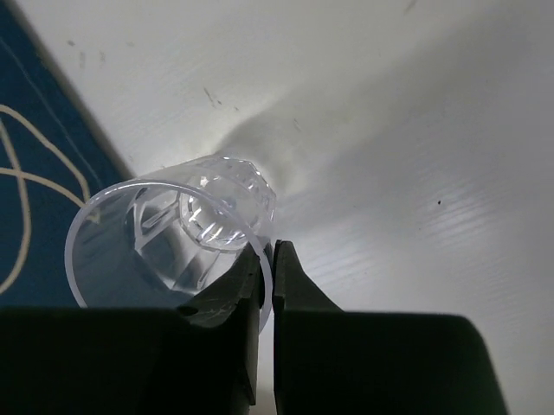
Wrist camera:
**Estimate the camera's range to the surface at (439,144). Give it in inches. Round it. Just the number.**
8

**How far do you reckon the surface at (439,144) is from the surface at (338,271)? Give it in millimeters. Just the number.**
102

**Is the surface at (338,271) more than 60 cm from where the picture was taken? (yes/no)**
No

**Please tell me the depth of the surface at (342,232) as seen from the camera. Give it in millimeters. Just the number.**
220

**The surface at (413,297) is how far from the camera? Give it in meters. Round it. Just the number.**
0.23

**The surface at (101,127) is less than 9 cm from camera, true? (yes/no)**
No

